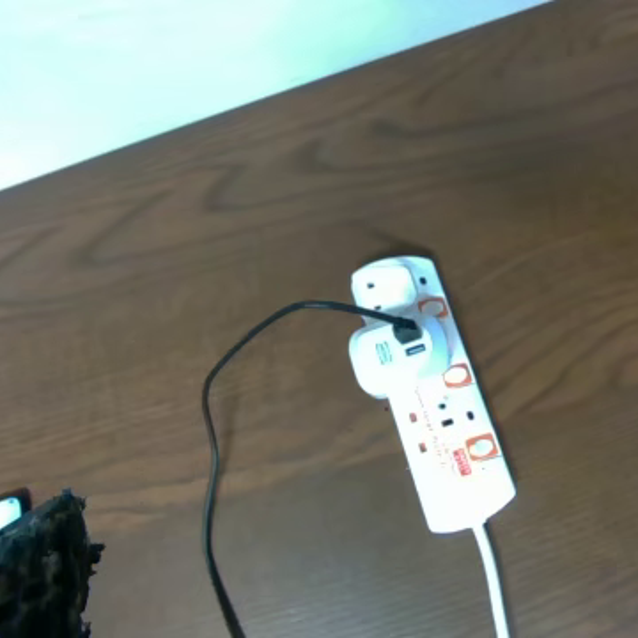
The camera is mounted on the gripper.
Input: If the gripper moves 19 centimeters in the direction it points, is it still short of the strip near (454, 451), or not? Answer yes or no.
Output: Yes.
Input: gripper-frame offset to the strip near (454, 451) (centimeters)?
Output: Right 6.8 centimeters / down 18.6 centimeters / forward 26.2 centimeters.
